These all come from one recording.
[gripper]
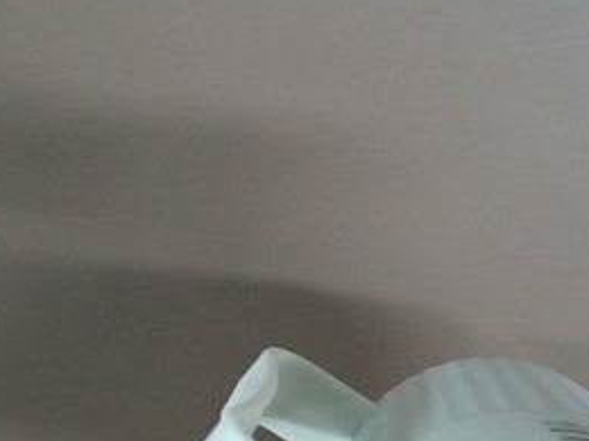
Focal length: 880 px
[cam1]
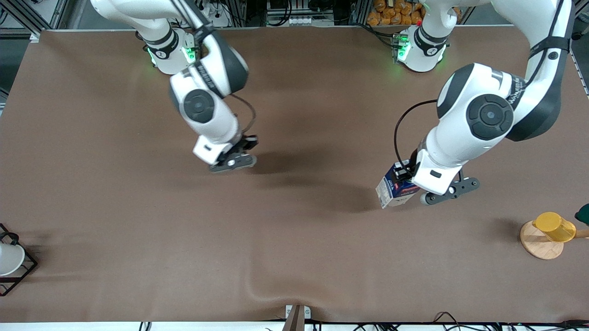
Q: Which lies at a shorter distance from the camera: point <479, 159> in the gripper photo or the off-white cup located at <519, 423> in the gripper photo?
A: off-white cup located at <519, 423> in the gripper photo
